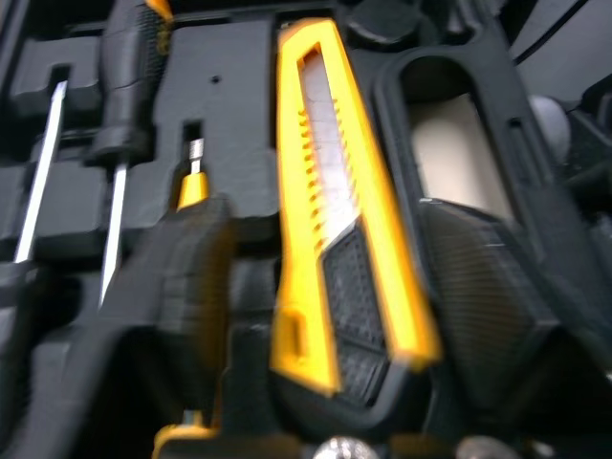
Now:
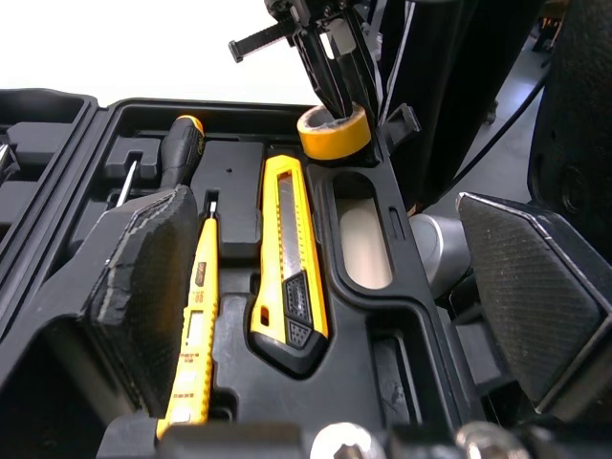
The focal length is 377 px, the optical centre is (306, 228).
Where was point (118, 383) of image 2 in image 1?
on the gripper
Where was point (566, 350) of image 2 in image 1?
on the gripper
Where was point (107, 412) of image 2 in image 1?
on the gripper
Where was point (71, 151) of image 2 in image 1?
out of view
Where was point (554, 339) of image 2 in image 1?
on the gripper
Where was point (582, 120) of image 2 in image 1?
out of view
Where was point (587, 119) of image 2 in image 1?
out of view
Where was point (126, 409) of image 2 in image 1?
on the gripper
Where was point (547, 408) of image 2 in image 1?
on the gripper
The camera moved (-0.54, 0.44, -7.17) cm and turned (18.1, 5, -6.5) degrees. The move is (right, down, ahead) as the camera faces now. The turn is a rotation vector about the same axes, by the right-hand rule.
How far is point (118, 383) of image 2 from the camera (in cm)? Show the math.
In image 1: it moves with the camera, so can't triangulate
Depth by eye ≈ 6.1 cm
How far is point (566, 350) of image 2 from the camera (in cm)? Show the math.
In image 1: it moves with the camera, so can't triangulate
Depth by eye ≈ 6.2 cm
